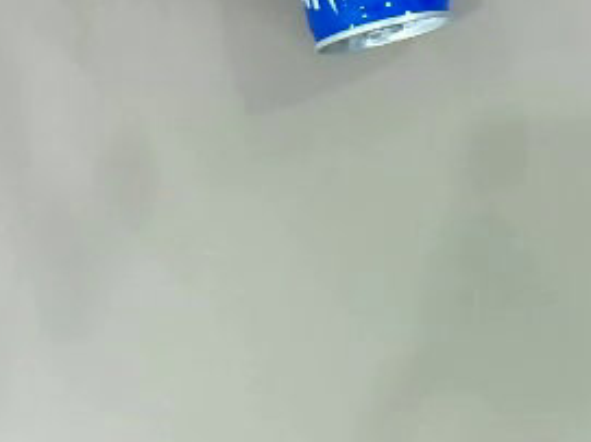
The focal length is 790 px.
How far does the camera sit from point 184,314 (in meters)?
0.334

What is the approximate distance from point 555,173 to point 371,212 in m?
0.077

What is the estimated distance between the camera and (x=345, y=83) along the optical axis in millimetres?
317

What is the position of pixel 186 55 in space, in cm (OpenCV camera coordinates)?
(-4.6, -6.8, 32.2)

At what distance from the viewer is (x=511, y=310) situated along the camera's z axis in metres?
0.321

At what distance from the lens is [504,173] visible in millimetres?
315

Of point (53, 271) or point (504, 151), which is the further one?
point (53, 271)

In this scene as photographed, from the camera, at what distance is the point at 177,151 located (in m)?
0.327

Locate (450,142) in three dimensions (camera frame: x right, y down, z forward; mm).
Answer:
(62, -32, 316)

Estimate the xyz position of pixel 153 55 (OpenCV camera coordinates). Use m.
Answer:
(-0.060, -0.068, 0.323)

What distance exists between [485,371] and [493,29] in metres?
0.143

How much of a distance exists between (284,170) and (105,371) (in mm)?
118

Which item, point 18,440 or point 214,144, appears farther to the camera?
point 18,440

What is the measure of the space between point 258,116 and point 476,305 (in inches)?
4.69

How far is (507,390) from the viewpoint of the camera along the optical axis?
1.066ft

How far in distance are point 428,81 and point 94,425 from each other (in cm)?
20.9

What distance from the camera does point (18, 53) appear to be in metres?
0.328

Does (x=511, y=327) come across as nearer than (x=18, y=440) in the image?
Yes

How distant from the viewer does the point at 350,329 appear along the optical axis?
328 mm

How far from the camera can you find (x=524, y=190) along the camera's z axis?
0.315 metres

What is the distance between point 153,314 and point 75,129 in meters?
0.085
